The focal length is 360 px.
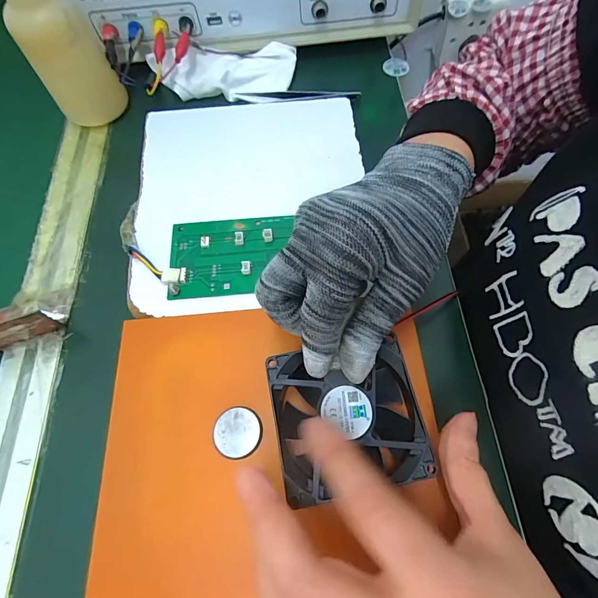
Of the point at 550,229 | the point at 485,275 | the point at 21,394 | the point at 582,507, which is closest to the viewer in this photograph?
the point at 582,507

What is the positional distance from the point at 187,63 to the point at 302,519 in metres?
0.41

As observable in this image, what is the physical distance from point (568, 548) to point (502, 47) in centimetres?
32.5

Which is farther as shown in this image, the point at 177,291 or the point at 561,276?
the point at 177,291

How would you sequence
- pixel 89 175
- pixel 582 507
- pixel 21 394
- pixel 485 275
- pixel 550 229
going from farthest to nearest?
pixel 89 175 → pixel 21 394 → pixel 485 275 → pixel 550 229 → pixel 582 507

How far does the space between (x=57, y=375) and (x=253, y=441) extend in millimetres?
156

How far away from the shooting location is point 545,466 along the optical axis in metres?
0.18

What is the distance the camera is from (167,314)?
0.861 ft

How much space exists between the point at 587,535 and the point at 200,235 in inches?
11.43

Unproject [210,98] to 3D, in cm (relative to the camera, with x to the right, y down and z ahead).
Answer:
(-8.9, -20.7, 36.9)

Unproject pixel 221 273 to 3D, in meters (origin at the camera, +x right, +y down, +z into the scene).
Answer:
(-0.057, -0.019, 0.271)

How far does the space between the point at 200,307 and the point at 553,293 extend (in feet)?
0.71

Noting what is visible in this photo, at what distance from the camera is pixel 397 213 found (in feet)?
0.56

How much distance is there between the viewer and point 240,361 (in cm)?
23.9

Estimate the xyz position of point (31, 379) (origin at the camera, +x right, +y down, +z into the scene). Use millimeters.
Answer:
(-192, 57, 268)

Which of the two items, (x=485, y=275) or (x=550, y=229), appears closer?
(x=550, y=229)

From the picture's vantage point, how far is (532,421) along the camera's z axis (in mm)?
191

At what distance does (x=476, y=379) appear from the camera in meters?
0.24

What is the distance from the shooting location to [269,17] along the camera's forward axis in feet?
1.51

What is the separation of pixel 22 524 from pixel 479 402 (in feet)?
0.97

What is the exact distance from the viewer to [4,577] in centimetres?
22.1

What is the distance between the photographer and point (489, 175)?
0.854ft

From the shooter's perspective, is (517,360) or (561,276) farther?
(517,360)
